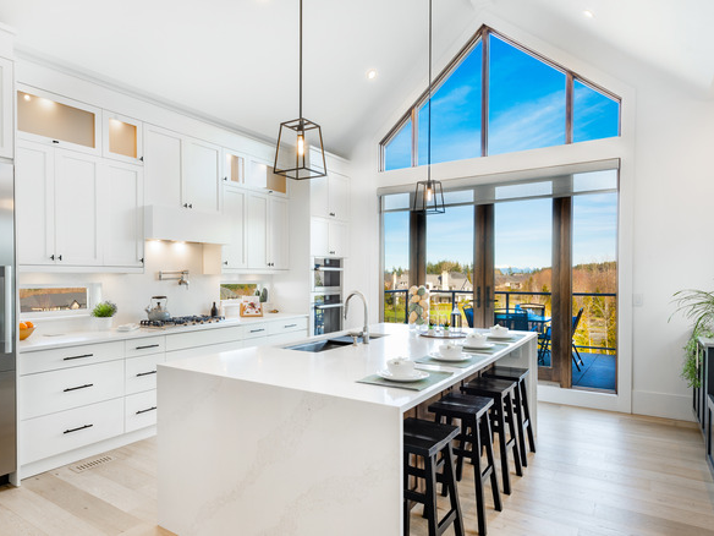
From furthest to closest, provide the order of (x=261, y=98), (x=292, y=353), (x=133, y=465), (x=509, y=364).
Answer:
(x=261, y=98)
(x=509, y=364)
(x=133, y=465)
(x=292, y=353)

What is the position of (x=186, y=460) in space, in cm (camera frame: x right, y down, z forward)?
(-86, 97, 229)

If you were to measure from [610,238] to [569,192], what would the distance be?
23.7 inches

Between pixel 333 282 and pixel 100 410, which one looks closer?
pixel 100 410

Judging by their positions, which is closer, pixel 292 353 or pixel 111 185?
pixel 292 353

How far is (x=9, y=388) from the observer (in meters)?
2.84

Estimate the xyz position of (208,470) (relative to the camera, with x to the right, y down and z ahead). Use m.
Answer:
(-0.72, 0.98, 2.21)

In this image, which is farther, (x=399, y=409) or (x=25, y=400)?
(x=25, y=400)

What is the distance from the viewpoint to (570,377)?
4962 mm

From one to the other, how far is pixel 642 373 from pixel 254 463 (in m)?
4.07

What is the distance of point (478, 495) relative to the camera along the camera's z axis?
95.3 inches

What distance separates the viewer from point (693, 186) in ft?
14.4

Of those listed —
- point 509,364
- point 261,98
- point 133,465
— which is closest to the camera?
point 133,465

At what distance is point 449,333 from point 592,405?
227 centimetres

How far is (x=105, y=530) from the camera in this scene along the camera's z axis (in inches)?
94.1

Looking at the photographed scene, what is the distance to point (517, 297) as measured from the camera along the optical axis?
5.23 metres

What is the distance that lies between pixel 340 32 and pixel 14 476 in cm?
462

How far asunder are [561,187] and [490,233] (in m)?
0.85

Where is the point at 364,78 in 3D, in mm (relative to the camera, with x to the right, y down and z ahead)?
(86, -2222, 5459)

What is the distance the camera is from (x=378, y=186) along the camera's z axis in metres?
6.06

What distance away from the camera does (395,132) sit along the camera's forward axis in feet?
19.9

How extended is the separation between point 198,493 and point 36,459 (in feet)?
5.13

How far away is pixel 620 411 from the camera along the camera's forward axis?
4673 mm
